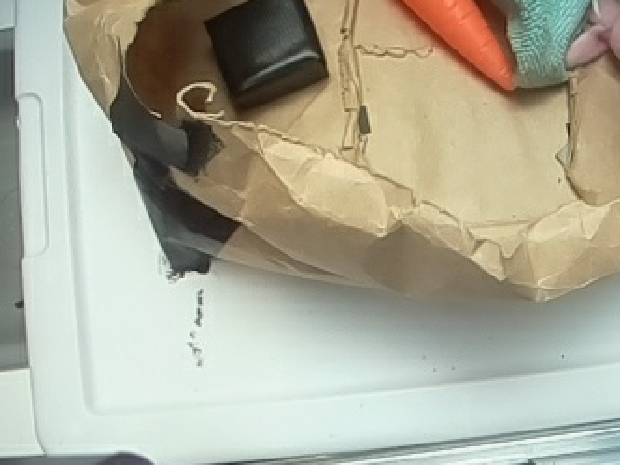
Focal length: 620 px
[INFO] black box position in the image: (267, 40)
[INFO] measured distance the surface at (406, 215) to the surface at (172, 357): 171 mm
[INFO] d(the surface at (51, 243), the brown paper basin at (439, 238)): 221 mm
[INFO] measured depth of the white tray at (439, 352): 284 mm
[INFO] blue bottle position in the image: Not in view
